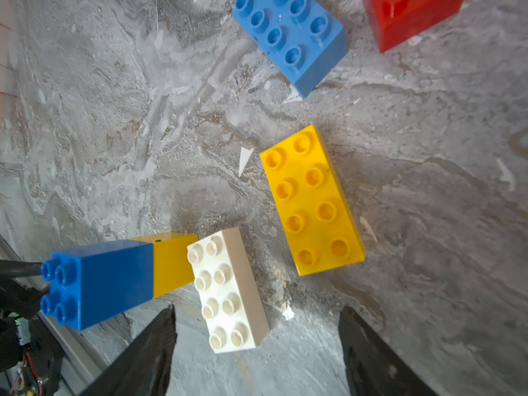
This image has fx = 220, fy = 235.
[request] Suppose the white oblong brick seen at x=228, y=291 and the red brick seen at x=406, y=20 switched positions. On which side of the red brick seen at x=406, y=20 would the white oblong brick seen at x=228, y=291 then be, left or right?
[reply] Right
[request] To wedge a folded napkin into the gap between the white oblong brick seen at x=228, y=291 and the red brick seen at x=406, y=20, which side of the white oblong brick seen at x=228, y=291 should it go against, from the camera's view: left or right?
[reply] Right
